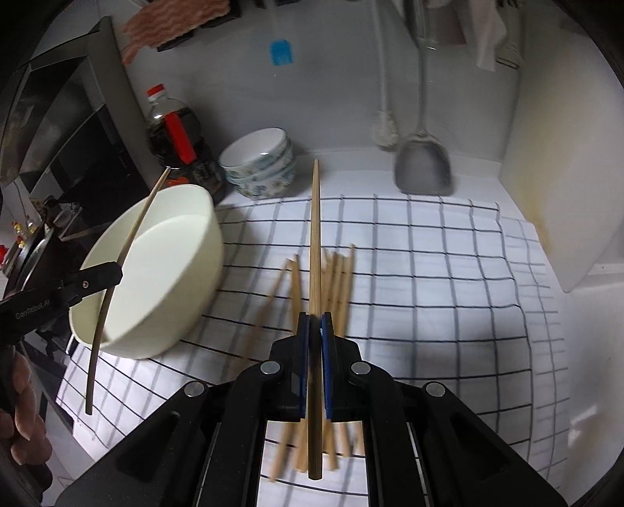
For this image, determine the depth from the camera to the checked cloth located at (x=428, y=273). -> ~26.1 cm.
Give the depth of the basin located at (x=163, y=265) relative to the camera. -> ~30.9 cm.
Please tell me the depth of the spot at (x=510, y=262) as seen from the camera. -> ~24.6 cm.
